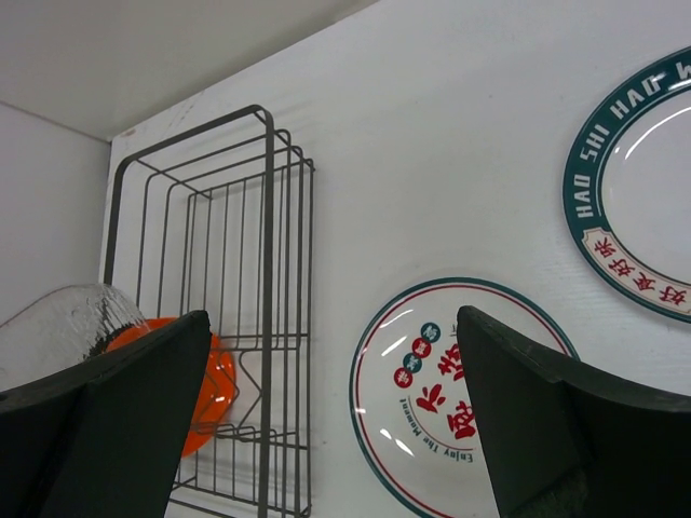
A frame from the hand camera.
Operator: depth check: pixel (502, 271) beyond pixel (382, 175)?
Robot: nope
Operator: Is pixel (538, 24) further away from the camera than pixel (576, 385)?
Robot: yep
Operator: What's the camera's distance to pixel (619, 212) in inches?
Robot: approx. 12.4 inches
